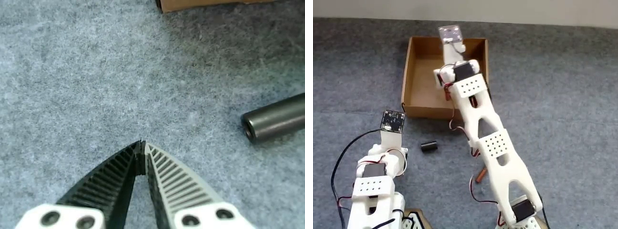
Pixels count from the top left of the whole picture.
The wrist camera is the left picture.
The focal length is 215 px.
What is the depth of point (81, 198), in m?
0.085
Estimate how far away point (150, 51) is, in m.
0.136
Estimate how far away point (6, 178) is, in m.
0.146
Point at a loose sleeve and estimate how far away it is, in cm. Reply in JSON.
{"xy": [277, 121], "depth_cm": 10.9}
